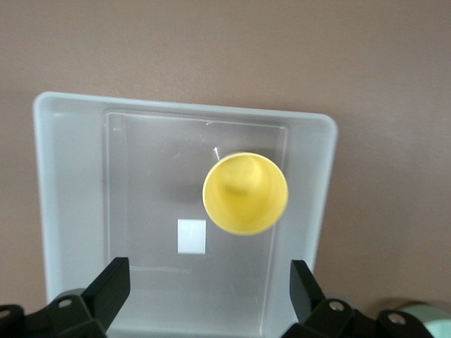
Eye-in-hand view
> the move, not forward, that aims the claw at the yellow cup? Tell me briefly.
Go 3.0cm right and 2.2cm up.
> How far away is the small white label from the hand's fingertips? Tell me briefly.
Approximately 18.2cm.
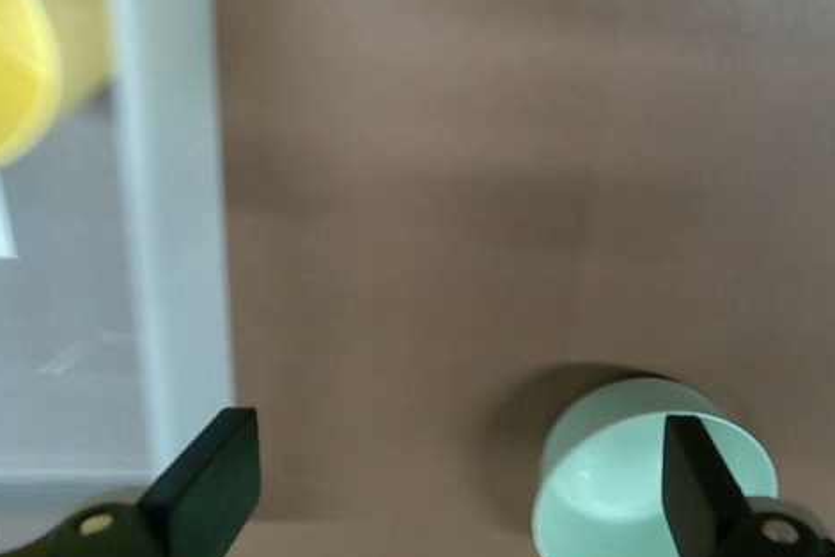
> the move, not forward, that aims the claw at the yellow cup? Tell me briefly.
Go 18.3cm left and 11.5cm up.
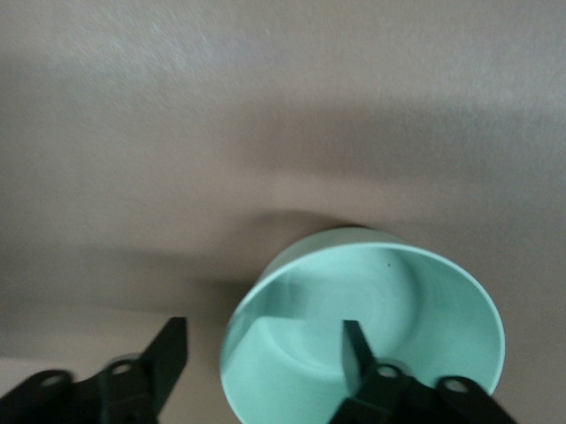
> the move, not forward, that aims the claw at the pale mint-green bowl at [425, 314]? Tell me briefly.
Go 8.5cm right and 0.8cm up.
